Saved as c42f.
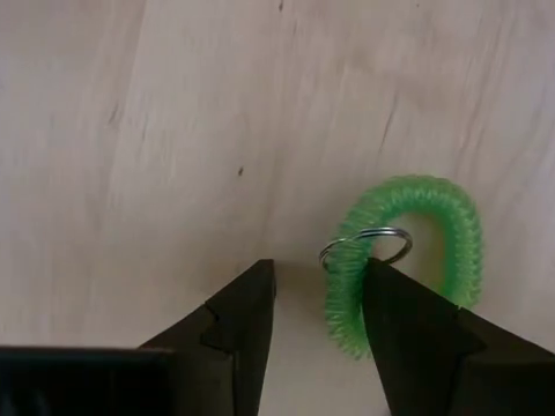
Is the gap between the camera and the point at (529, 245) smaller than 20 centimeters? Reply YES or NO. YES
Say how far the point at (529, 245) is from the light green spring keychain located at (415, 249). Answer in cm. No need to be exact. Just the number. 3
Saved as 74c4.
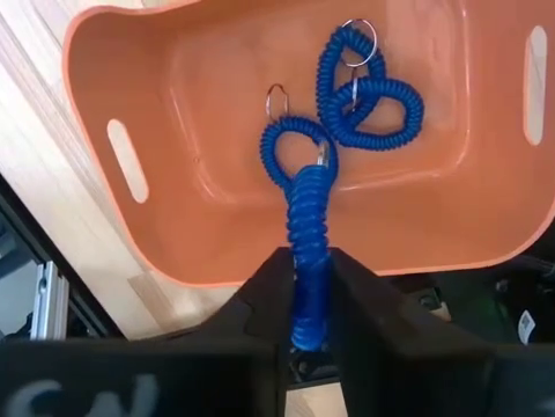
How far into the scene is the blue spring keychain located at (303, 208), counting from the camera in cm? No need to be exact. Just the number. 10
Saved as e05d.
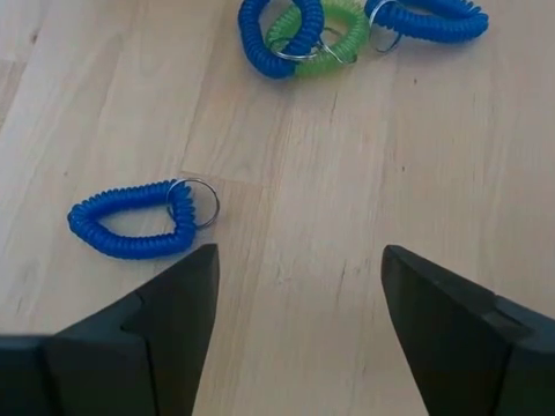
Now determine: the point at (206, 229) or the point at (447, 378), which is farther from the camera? point at (206, 229)
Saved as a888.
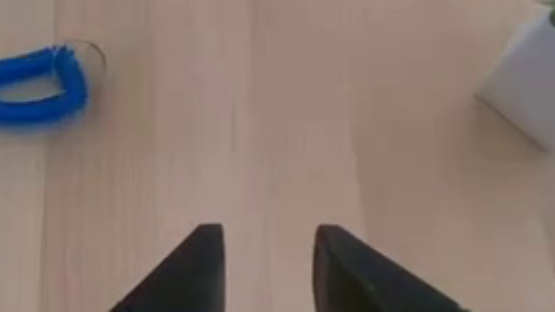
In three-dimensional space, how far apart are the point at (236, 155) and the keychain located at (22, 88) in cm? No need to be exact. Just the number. 10
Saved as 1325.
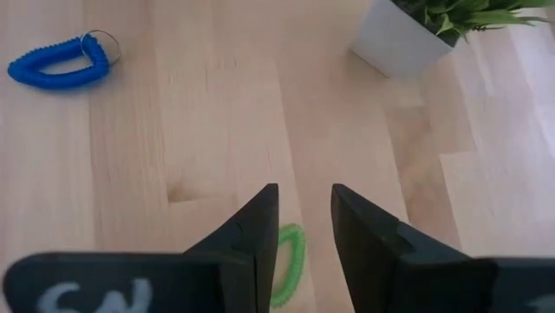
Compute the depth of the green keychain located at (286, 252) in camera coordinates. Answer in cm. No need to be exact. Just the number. 21
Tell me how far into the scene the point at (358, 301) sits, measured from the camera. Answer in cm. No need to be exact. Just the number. 8
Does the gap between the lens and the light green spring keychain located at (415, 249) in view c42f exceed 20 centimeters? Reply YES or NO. NO
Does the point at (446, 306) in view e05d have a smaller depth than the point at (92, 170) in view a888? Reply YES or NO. YES
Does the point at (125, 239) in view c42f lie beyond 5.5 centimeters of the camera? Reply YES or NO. YES
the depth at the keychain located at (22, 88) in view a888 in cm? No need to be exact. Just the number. 27
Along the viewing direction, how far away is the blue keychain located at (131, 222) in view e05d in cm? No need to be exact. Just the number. 17
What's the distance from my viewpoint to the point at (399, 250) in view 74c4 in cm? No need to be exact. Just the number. 19
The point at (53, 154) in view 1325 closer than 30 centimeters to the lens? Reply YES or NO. YES
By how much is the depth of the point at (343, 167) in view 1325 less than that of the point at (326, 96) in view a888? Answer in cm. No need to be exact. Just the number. 8
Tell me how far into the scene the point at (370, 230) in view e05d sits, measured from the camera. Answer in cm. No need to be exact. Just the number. 17
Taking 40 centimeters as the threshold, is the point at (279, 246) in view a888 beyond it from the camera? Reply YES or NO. NO
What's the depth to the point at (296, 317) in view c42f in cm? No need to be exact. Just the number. 10
